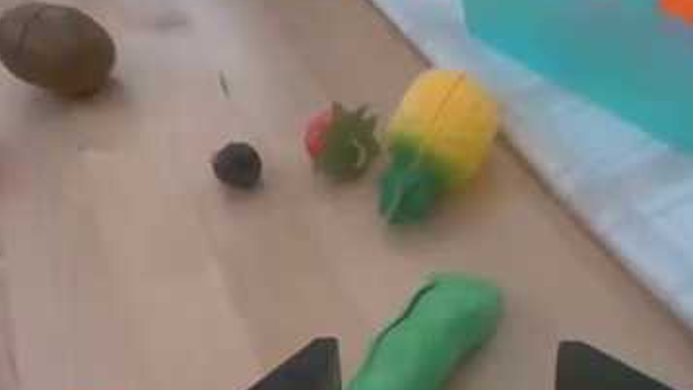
Starting at the cucumber at [414, 371] in the picture, which direction, right or left, leads horizontally to the kiwi at [55, 47]?
=> Left.
If the arm adds an item to the left end of the row formed by the kiwi at [55, 47] and the cucumber at [414, 371], which one does it go next to, the cucumber at [414, 371] or the kiwi at [55, 47]?
=> The kiwi.
